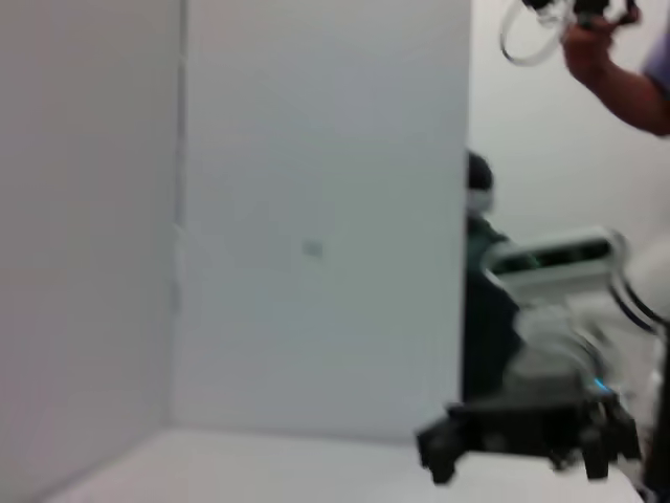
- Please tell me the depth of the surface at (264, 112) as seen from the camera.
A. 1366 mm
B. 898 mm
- B
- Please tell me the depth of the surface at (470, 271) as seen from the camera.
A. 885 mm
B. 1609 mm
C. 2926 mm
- B
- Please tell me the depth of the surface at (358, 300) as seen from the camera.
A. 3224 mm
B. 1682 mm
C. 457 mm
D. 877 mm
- D
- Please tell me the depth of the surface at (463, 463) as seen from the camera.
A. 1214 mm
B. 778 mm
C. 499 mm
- B
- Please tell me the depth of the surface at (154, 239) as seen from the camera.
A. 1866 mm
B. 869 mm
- B
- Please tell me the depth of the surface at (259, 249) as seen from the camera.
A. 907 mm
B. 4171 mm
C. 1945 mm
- A
